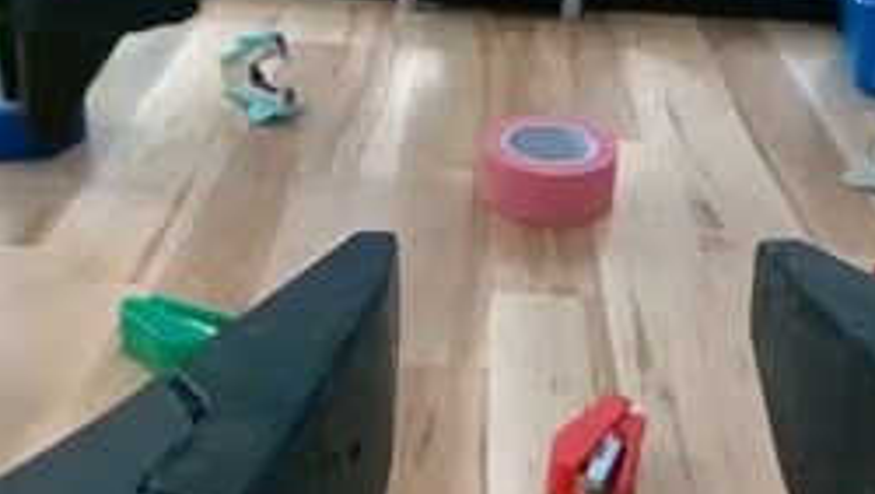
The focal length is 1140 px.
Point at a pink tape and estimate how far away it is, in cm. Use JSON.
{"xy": [547, 155], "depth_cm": 51.1}
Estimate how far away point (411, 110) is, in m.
0.591
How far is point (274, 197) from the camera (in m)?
0.498
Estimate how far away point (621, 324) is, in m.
0.423
